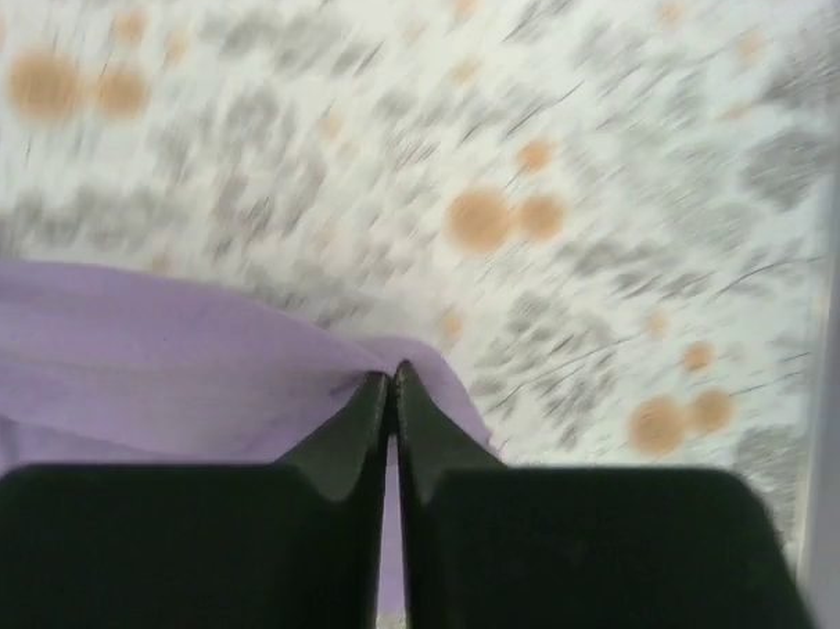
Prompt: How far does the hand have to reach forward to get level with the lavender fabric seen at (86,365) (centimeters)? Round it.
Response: 8 cm

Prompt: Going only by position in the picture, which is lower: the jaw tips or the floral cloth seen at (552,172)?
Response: The jaw tips

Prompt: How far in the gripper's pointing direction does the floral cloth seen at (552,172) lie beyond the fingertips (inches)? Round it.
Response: 8 in

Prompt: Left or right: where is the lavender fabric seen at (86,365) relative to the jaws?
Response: Left

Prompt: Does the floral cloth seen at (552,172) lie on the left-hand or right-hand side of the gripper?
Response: Right

